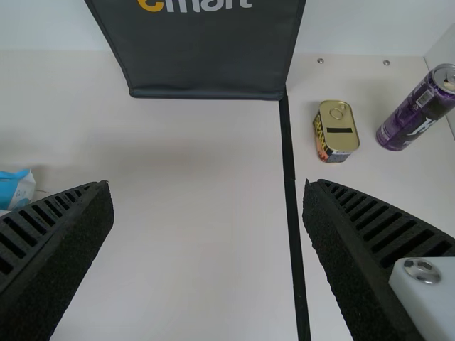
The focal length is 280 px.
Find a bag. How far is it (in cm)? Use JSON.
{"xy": [179, 49], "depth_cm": 44.8}
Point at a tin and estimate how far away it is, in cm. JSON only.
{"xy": [337, 138], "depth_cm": 45.8}
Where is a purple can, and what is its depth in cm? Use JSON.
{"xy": [431, 99], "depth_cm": 37.6}
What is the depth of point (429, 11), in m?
0.517
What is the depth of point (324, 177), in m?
0.480
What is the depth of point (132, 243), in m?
0.428
